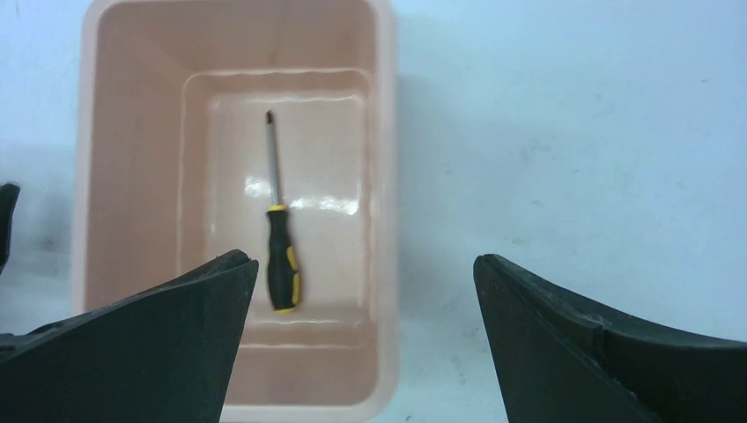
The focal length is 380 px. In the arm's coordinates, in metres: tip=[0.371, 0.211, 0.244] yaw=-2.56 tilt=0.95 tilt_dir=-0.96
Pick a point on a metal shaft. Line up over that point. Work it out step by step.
Metal shaft: pixel (270, 116)
Where the gripper would land: (372, 251)
Gap right in the image: about -0.109 m
Gap up in the image: about 0.134 m
Image right, in the arm's axes = (cos(yaw), sin(yaw)) = (cos(-2.56), sin(-2.56)) = (-0.836, -0.549)
Image up, in the arm's axes = (-sin(yaw), cos(yaw)) = (0.549, -0.836)
Move = gap right * image right + gap up * image up = -0.109 * (-0.836, -0.549) + 0.134 * (0.549, -0.836) = (0.165, -0.052) m
Target = tip + move = (0.371, 0.211) + (0.165, -0.052) = (0.536, 0.159) m
Length of the move = sqrt(0.165^2 + (-0.052)^2) = 0.173 m
Lined up before moving (within 0.02 m)? 0.173 >= 0.02, so no
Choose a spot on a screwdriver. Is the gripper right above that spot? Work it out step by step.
Screwdriver: pixel (284, 281)
Where the gripper would land: (372, 251)
Gap right in the image: about -0.090 m
Gap up in the image: about -0.032 m
Image right, in the arm's axes = (cos(yaw), sin(yaw)) = (cos(-2.56), sin(-2.56)) = (-0.836, -0.549)
Image up, in the arm's axes = (-sin(yaw), cos(yaw)) = (0.549, -0.836)
Move = gap right * image right + gap up * image up = -0.090 * (-0.836, -0.549) + (-0.032) * (0.549, -0.836) = (0.058, 0.076) m
Target = tip + move = (0.371, 0.211) + (0.058, 0.076) = (0.429, 0.287) m
Length of the move = sqrt(0.058^2 + 0.076^2) = 0.096 m
Lined up (within 0.02 m)? 0.096 >= 0.02, so no
